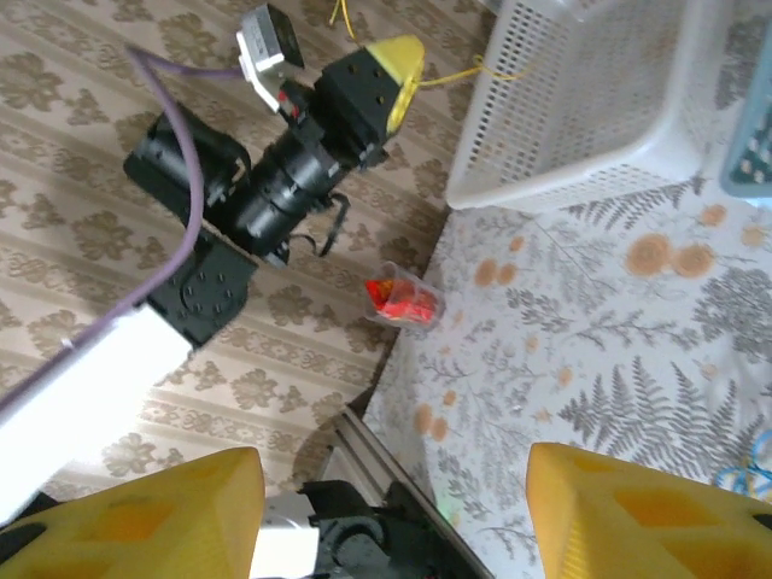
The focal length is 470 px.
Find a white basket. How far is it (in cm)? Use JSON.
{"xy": [609, 115], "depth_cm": 50.3}
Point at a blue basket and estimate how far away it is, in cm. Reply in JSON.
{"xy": [746, 174], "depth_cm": 29.1}
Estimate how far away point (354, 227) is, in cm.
75.1
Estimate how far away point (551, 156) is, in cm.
56.2
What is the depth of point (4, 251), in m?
0.575
